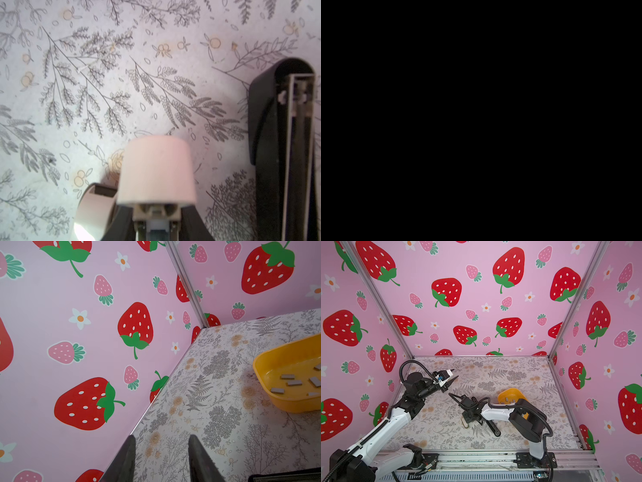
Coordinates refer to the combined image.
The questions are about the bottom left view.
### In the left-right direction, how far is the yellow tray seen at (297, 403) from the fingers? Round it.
Close to 28 centimetres to the right.

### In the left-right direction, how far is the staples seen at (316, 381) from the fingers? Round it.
Close to 37 centimetres to the right.

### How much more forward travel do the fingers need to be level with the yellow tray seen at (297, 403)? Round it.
About 16 centimetres, forward only.

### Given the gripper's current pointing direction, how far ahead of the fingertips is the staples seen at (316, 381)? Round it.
Approximately 22 centimetres.

